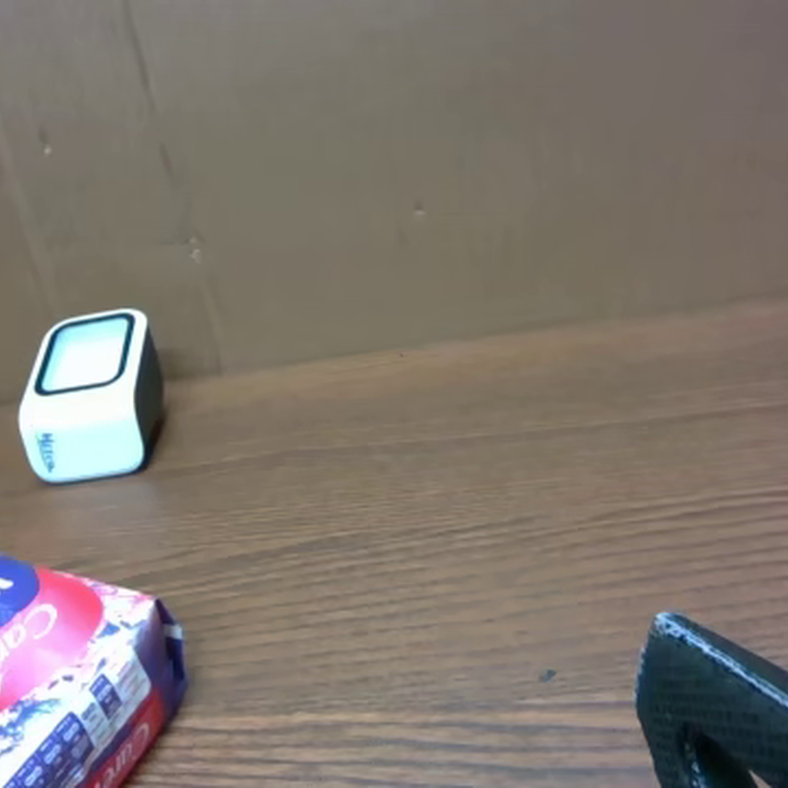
If a crop mistakenly cut the pack @ (47, 666) out of the photo, which half was kept, left or right?
A. left
B. right
-> B.
If the scanner @ (90, 395) and the pack @ (47, 666) were towed in a line straight toward the camera, would the scanner @ (90, 395) be in front?
A. yes
B. no
-> B.
After a left-right mirror of this image, would the pack @ (47, 666) sit in the left or right half?
A. left
B. right
-> B.
